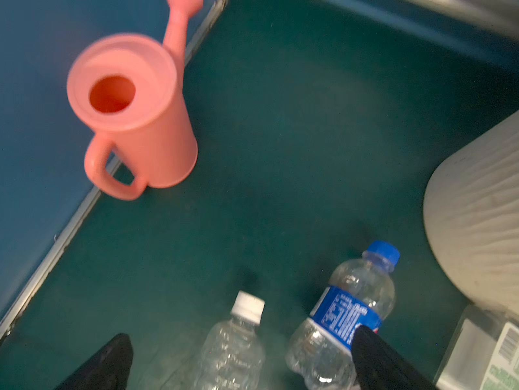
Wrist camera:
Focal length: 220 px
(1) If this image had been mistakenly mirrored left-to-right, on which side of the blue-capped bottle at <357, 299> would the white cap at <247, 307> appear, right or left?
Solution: Right
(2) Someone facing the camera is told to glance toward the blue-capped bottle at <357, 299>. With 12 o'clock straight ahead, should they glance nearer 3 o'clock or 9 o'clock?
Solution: 9 o'clock
